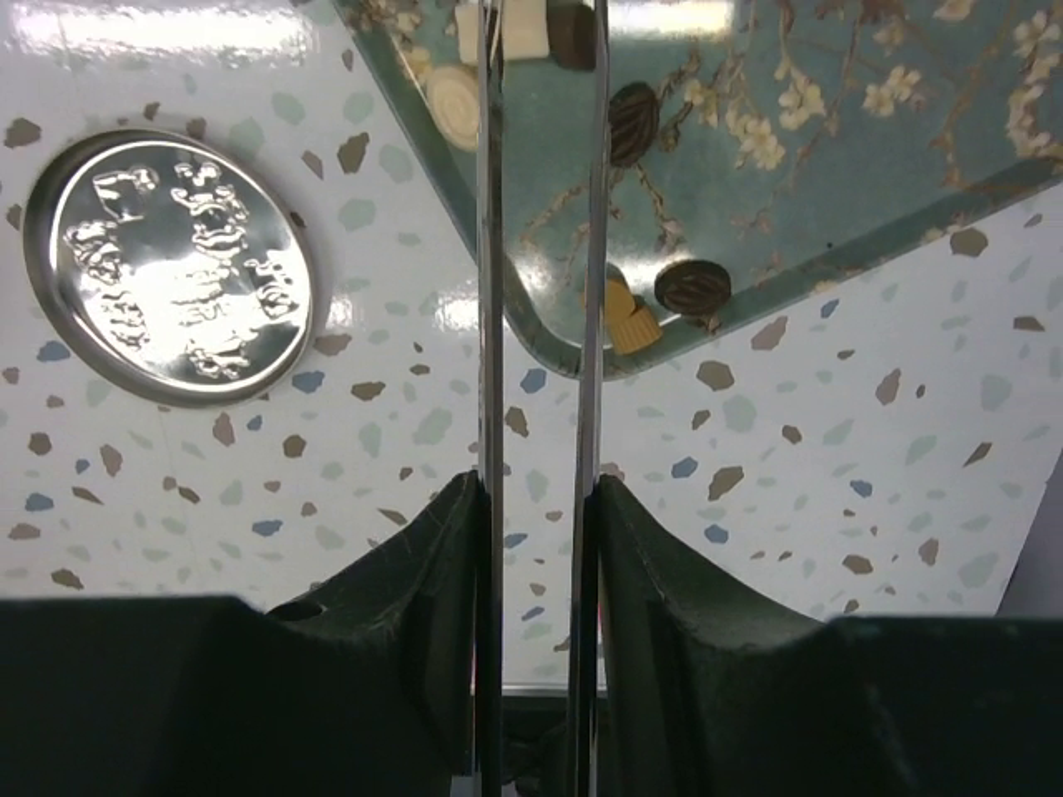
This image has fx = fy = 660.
Q1. What's the actual width across the chocolate at [633, 107] (millimeters)? Just the number.
A1. 20

